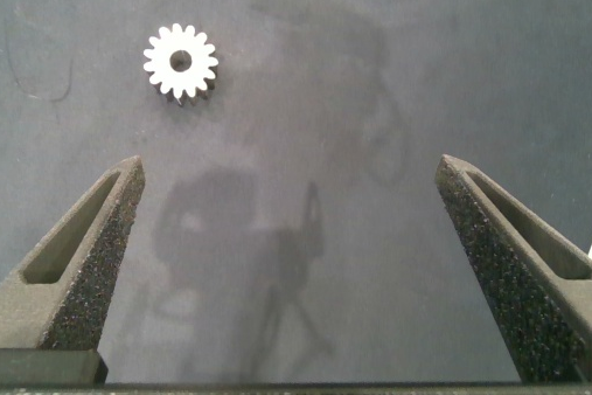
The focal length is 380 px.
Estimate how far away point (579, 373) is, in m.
0.068
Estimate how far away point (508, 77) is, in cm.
30.8
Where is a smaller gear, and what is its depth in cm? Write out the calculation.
Pixel: (181, 66)
Endpoints: (157, 38), (208, 89)
Size in the image = sqrt((208 - 157)^2 + (89 - 38)^2) = 72 px
Real size ≈ 4.8 cm
Distance from the camera = focal length * real size / size in the image = 380 * 4.8 / 72 = 25.3 cm
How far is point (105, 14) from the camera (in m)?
0.279
